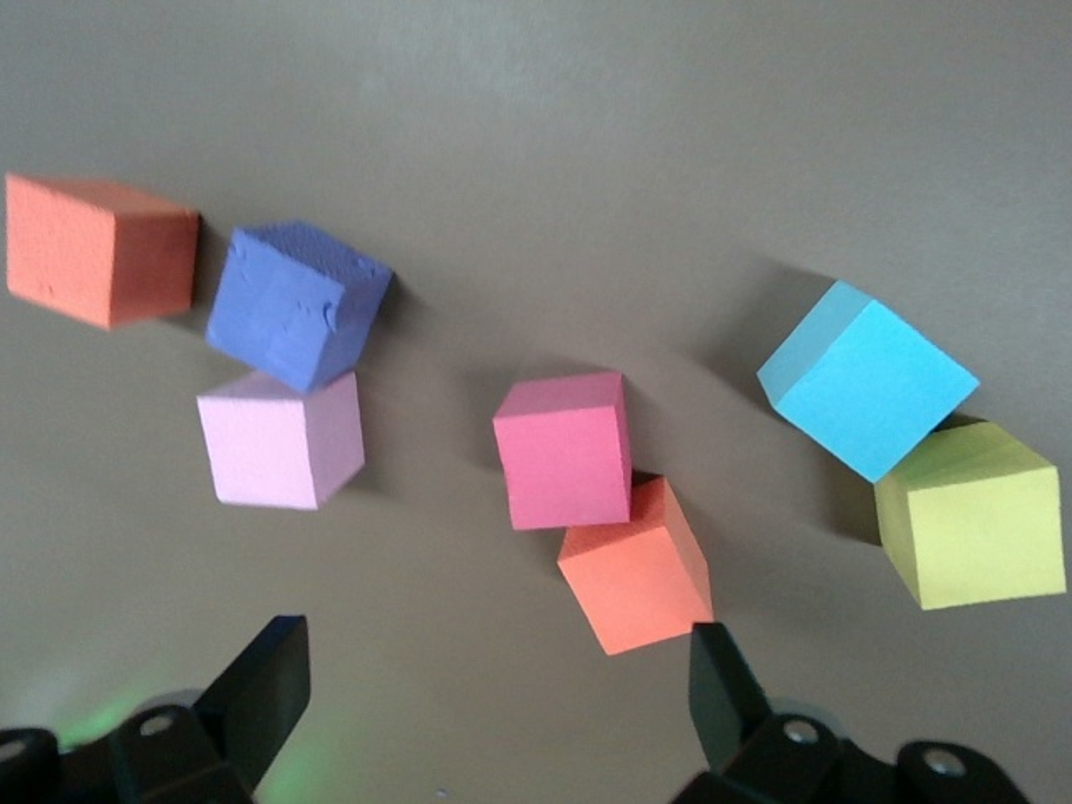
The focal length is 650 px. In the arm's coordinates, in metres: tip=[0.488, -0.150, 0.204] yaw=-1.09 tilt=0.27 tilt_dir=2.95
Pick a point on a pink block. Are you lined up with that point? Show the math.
Pink block: at (560, 427)
Going straight down, the gripper lands at: (573, 446)
Error right in the image ~ -0.006 m
Error up in the image ~ 0.009 m
Image right, in the arm's axes = (cos(yaw), sin(yaw)) = (cos(-1.09), sin(-1.09)) = (0.462, -0.887)
Image up, in the arm's axes = (-sin(yaw), cos(yaw)) = (0.887, 0.462)
Move = error right * image right + error up * image up = -0.006 * (0.462, -0.887) + 0.009 * (0.887, 0.462) = (0.005, 0.009) m
Goal = tip + move = (0.488, -0.150) + (0.005, 0.009) = (0.493, -0.141) m
Length of the move = sqrt(0.005**2 + 0.009**2) = 0.010 m
Lined up (within 0.02 m)? 0.010 < 0.02, so yes
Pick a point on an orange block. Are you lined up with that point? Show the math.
Orange block: at (639, 578)
Going straight down, the gripper lands at: (573, 446)
Error right in the image ~ 0.032 m
Error up in the image ~ -0.071 m
Image right, in the arm's axes = (cos(yaw), sin(yaw)) = (cos(-1.09), sin(-1.09)) = (0.462, -0.887)
Image up, in the arm's axes = (-sin(yaw), cos(yaw)) = (0.887, 0.462)
Move = error right * image right + error up * image up = 0.032 * (0.462, -0.887) + (-0.071) * (0.887, 0.462) = (-0.048, -0.061) m
Goal = tip + move = (0.488, -0.150) + (-0.048, -0.061) = (0.440, -0.211) m
Length of the move = sqrt((-0.048)**2 + (-0.061)**2) = 0.078 m
Lined up (within 0.02 m)? 0.078 >= 0.02, so no
